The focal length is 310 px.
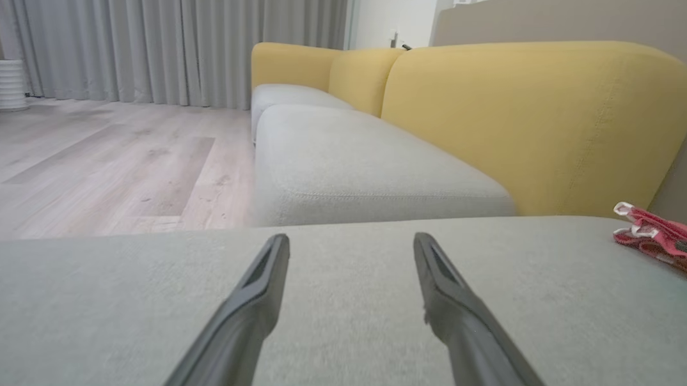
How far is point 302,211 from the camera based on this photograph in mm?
557

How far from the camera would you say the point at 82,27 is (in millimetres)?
2902

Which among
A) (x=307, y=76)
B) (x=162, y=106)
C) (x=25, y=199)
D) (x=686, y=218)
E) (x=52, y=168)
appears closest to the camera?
(x=686, y=218)

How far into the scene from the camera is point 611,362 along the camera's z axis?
7.70 inches

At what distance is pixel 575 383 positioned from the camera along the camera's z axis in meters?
0.177

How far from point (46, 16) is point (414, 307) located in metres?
4.101

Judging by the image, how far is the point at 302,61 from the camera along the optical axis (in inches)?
106.55

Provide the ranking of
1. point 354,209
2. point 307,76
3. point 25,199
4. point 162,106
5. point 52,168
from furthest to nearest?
point 162,106 > point 307,76 > point 52,168 > point 25,199 > point 354,209

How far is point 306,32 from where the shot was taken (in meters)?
3.401

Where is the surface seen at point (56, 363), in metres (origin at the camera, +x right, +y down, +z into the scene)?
(-0.159, 0.094, 0.160)

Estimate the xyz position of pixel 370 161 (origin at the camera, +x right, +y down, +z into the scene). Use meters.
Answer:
(0.060, -0.068, 0.692)

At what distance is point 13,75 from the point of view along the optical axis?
7.544 ft

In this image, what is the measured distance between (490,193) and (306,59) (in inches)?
94.13

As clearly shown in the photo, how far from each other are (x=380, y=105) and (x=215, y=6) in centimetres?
243.3

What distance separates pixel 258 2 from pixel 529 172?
3328 mm

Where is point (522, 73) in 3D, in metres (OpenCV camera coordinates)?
(0.446, -0.296, 0.779)

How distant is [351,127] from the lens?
103.4cm

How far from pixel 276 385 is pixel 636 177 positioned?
86.2 centimetres

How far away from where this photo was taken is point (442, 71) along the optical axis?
112.6cm

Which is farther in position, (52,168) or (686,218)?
(52,168)

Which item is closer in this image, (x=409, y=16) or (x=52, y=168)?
(x=52, y=168)

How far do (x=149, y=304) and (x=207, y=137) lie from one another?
2.198 m

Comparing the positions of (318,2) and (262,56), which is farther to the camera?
(318,2)
